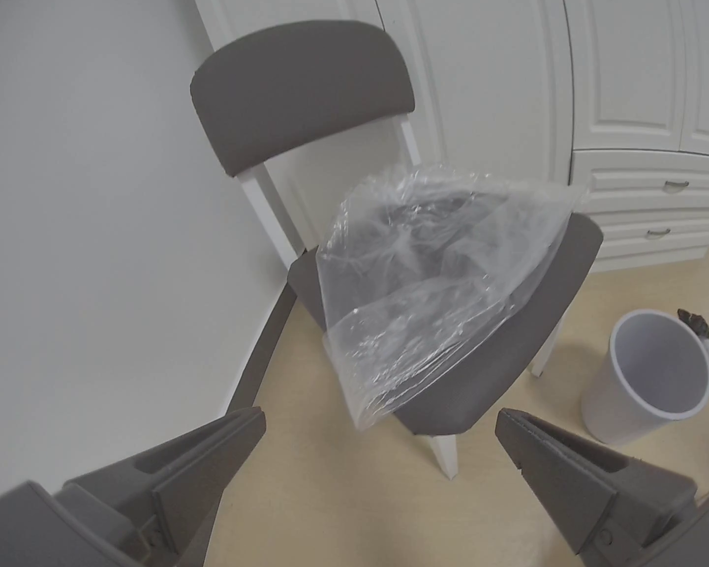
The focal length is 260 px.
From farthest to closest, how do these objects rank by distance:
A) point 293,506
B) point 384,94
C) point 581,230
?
point 293,506 > point 384,94 > point 581,230

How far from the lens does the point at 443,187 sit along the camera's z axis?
378 mm

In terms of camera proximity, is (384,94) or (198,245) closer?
(384,94)

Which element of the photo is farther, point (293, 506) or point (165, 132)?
point (165, 132)

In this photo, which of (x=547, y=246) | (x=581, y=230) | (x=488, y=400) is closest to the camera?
(x=488, y=400)

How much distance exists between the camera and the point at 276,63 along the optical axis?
306mm

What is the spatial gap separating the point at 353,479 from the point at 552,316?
56.5 centimetres

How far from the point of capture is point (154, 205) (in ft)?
1.795

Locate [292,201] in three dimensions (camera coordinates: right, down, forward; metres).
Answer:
(-0.180, -0.236, 0.711)

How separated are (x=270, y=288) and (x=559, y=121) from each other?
1.048 metres

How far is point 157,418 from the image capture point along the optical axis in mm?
473

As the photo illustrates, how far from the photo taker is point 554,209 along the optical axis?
251mm

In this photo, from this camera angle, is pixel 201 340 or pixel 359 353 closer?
pixel 359 353

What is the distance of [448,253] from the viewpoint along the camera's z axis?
0.263 meters

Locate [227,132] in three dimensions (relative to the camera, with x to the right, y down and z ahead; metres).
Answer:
(-0.182, -0.212, 0.310)

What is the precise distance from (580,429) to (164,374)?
38.73 inches

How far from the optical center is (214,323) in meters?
0.698

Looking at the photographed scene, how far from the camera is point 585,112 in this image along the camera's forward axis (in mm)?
380

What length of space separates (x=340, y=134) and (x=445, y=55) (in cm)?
29.6

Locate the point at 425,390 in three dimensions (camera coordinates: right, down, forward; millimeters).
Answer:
(54, 83, 184)

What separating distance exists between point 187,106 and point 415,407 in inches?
38.40

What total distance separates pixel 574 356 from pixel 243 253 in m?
1.066

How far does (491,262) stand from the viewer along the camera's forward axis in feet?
0.723
